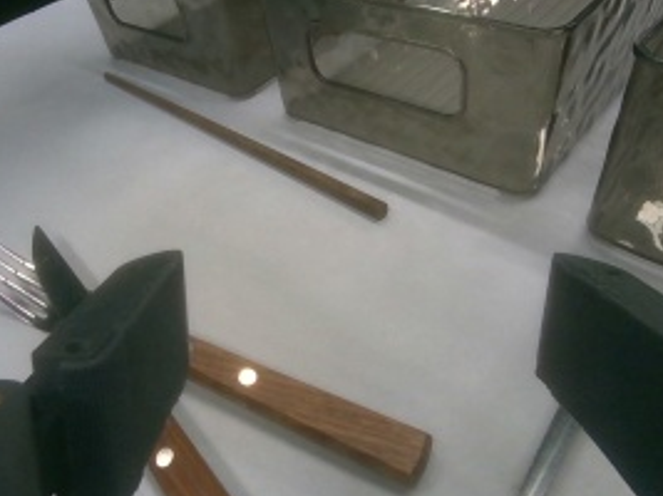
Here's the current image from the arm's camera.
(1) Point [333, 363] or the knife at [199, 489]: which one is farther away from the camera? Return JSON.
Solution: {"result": "point [333, 363]"}
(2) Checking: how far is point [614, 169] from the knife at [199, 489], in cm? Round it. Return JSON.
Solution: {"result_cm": 17}
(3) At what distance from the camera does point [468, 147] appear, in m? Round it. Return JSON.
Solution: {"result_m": 0.24}
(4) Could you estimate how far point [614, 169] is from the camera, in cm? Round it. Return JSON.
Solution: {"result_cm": 19}
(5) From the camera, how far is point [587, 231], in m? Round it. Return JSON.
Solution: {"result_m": 0.22}
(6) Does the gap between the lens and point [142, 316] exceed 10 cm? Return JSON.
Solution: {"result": false}
